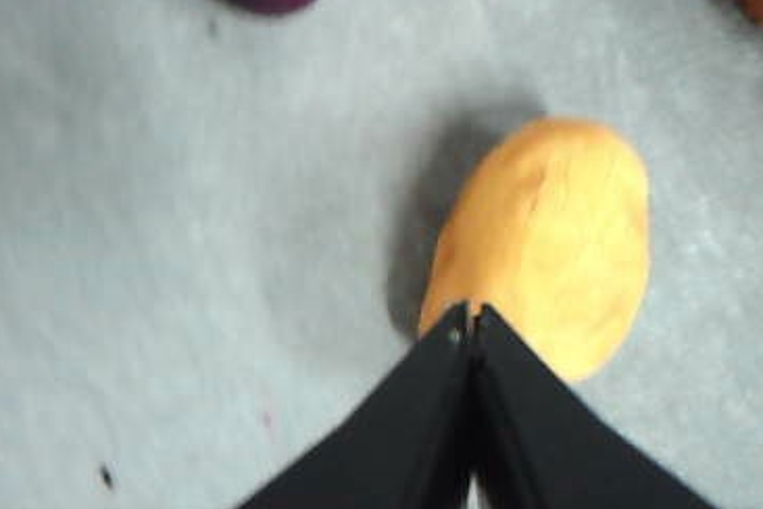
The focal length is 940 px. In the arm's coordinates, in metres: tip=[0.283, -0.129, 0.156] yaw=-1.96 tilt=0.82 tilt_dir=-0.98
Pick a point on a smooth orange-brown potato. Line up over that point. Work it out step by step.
Smooth orange-brown potato: at (540, 236)
Going straight down, the gripper lands at: (193, 385)
Gap right in the picture ~ 0.078 m
Gap up in the picture ~ 0.039 m
Picture right, in the arm's axes = (cos(yaw), sin(yaw)) = (cos(-1.96), sin(-1.96)) = (-0.379, -0.925)
Picture up, in the arm's axes = (-sin(yaw), cos(yaw)) = (0.925, -0.379)
Move = gap right * picture right + gap up * picture up = 0.078 * (-0.379, -0.925) + 0.039 * (0.925, -0.379) = (0.007, -0.087) m
Target = tip + move = (0.283, -0.129) + (0.007, -0.087) = (0.290, -0.216) m
Distance to move = sqrt(0.007**2 + (-0.087)**2) = 0.087 m
Lined up before the move (within 0.02 m)? 0.087 >= 0.02, so no
